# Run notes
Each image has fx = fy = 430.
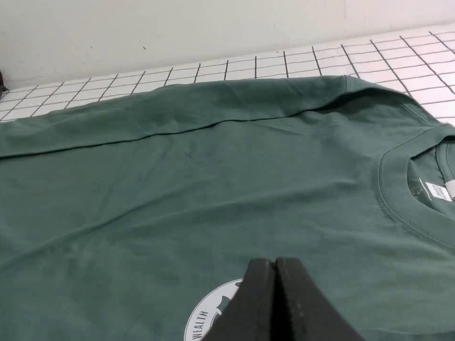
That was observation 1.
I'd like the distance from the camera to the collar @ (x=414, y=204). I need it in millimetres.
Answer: 340
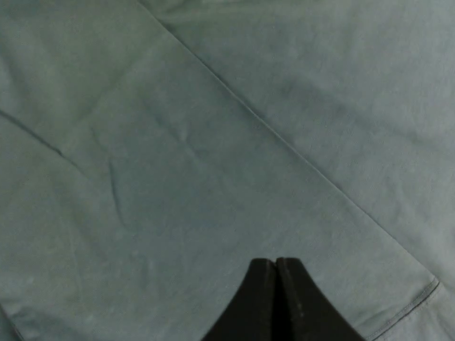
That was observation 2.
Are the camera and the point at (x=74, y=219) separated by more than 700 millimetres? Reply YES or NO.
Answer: NO
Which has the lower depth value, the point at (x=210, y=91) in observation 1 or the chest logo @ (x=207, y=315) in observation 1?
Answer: chest logo @ (x=207, y=315) in observation 1
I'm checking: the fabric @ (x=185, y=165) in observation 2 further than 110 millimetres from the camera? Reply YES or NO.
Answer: YES
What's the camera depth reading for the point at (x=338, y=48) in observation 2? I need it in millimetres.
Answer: 293
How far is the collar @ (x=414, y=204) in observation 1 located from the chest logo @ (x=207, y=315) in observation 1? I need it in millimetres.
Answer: 186
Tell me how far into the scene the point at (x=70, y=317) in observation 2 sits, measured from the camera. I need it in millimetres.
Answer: 270
